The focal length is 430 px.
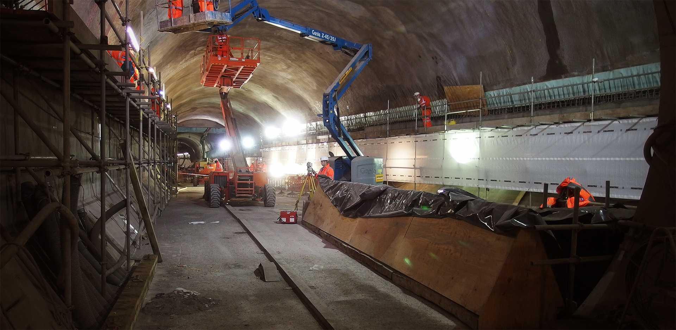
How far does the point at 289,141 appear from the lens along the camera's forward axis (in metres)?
29.4

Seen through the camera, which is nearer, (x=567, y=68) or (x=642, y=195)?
(x=642, y=195)

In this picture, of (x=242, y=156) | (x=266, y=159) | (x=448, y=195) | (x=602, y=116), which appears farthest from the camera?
(x=266, y=159)

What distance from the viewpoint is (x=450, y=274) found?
5219 mm

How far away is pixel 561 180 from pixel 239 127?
32.1m

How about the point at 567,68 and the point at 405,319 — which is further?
the point at 567,68

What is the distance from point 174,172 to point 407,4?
54.1 ft

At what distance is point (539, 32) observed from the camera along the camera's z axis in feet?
36.2

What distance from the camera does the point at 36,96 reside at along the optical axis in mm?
5484

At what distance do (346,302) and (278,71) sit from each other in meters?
19.3

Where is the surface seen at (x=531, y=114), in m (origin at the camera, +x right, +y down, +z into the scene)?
(5.18, -1.36, 11.45)

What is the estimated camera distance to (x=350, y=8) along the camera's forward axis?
14.7 m

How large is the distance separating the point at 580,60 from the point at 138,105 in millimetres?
10437

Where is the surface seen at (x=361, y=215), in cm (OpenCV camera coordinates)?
(45, 97, 820)

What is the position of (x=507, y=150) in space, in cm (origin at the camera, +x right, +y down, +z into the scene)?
(477, -42, 1204)

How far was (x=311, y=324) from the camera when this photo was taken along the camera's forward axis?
4.77 metres

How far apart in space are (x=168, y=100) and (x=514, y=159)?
1760cm

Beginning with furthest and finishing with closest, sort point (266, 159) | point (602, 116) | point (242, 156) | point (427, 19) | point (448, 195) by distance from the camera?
point (266, 159) → point (242, 156) → point (427, 19) → point (602, 116) → point (448, 195)

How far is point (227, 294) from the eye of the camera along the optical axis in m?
5.70

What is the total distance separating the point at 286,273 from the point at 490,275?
3096 mm

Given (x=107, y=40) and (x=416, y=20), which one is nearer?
(x=107, y=40)

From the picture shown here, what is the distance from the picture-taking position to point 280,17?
16969 millimetres

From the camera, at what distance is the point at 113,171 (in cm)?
1062
